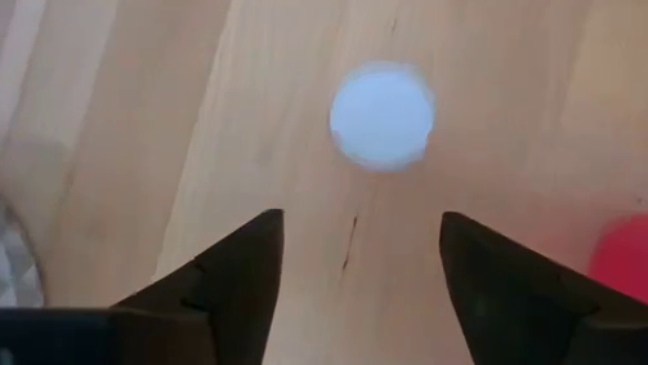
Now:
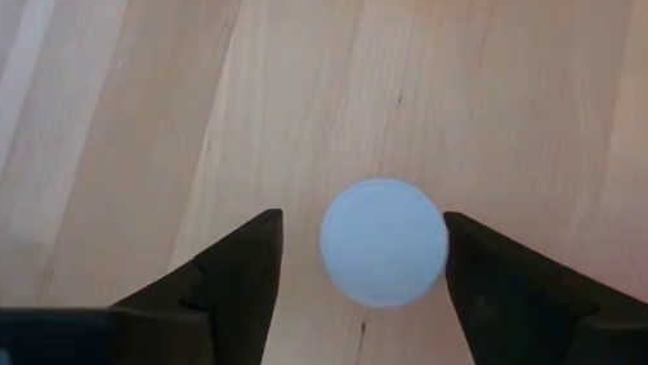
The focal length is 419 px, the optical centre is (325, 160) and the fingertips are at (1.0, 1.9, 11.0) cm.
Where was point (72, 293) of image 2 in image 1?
[94, 192]
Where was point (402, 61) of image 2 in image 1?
out of view
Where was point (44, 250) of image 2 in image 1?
[66, 149]
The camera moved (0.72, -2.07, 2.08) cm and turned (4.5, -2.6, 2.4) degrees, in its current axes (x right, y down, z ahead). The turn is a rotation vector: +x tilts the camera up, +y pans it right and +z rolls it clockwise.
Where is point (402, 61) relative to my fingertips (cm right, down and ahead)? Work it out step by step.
Same point in image 1: out of view, so can't triangulate
Depth: about 15.3 cm
Right of the camera = (x - centre x) * depth / focal length = (402 - 325) * 15.3 / 419 = 2.8 cm
Down from the camera = (y - centre y) * depth / focal length = (61 - 160) * 15.3 / 419 = -3.6 cm
From the fingertips = (right, down, depth) - fingertips = (2.8, -3.6, 15.3) - (1.0, 1.9, 11.0) = (1.8, -5.5, 4.3) cm
Between the fingers? no
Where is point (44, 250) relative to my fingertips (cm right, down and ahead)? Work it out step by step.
Same point in image 1: (66, 149)
Lens distortion: small
Corrected for the turn = (66, 149) rotated by (-4.5, 2.6, -2.4) degrees = (92, 192)
Disparity in y = 192 - 250 = -58 px
Pixels from centre = 192 - 160 = 32 px
Depth = (focal length * move down - pixels from centre * move ahead) / disparity = (419 * (-2.07) - 32 * 2.08) / (-58) = (-867.33 - 66.56) / (-58) = -933.89 / (-58) = 16.1 cm
Right of the camera: about -11.0 cm
Down from the camera: about 3.5 cm
From the fingertips = (right, down, depth) - fingertips = (-11.0, 3.5, 16.1) - (1.0, 1.9, 11.0) = (-12.0, 1.6, 5.1) cm
Between the fingers? no
